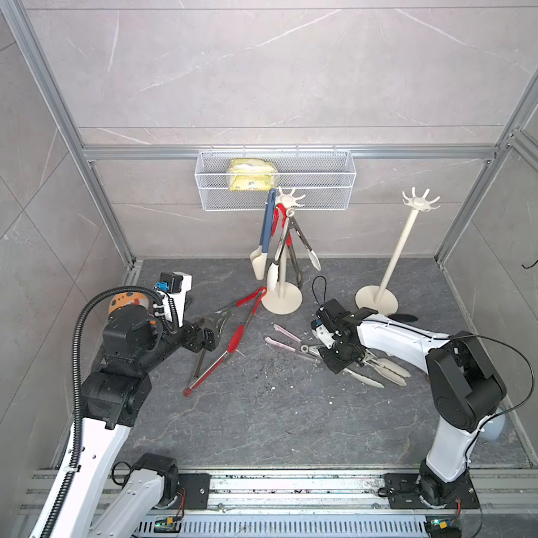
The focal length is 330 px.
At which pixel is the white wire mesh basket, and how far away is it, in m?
(243, 180), 0.875 m
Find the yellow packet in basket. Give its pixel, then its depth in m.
(246, 174), 0.888 m
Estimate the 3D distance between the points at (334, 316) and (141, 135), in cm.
72.6
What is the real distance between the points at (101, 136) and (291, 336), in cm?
79.1
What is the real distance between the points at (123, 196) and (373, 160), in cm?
79.9
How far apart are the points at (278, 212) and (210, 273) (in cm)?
46.9
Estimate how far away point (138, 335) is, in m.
0.48
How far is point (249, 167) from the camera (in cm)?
88.3
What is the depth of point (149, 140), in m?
0.92
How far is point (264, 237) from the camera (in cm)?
85.3
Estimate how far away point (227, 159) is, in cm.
93.2
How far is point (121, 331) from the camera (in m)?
0.46
